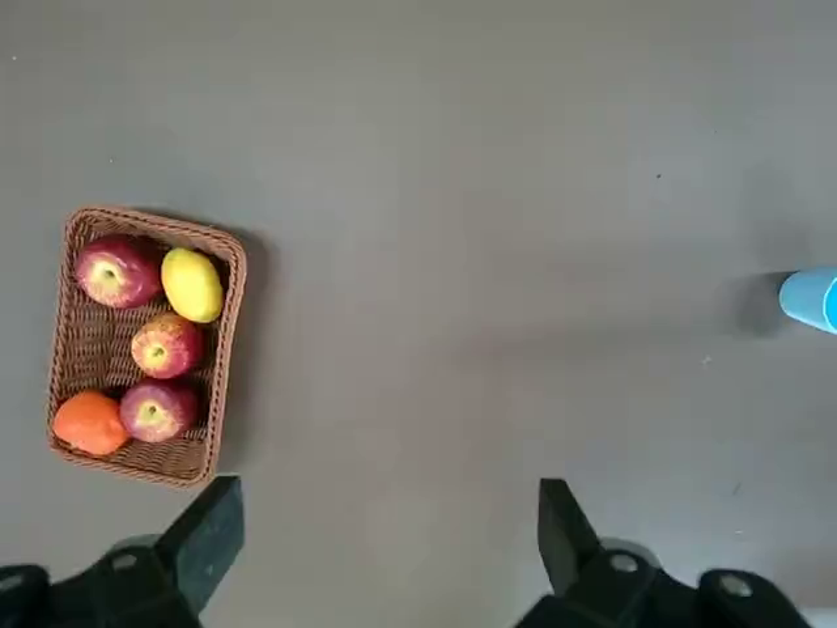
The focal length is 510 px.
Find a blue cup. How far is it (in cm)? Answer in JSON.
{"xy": [814, 297], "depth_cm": 52.0}
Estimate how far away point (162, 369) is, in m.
0.55
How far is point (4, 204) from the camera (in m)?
0.59
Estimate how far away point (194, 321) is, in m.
0.56
